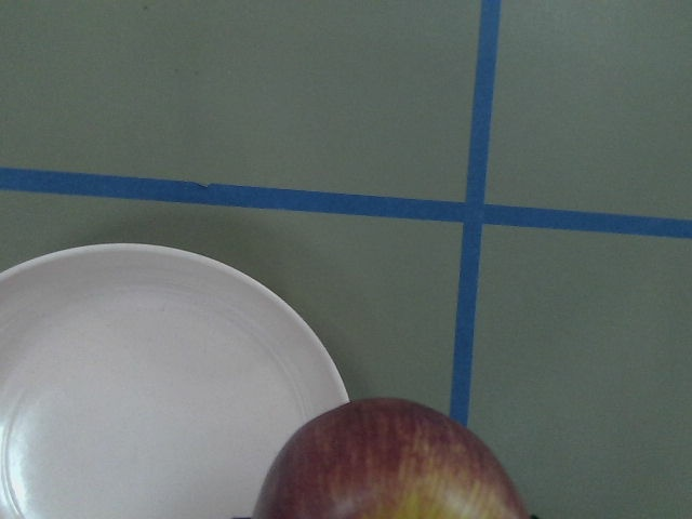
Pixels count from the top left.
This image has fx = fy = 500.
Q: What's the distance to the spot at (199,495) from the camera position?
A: 239 mm.
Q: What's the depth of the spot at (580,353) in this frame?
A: 266 mm.
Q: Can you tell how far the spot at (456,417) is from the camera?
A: 260 mm.
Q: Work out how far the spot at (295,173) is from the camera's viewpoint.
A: 241 mm.
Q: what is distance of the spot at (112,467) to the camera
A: 234 mm.
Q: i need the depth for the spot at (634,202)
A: 265 mm.
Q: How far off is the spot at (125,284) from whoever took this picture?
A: 224 mm.
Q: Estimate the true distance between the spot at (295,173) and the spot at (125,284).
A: 93 mm.
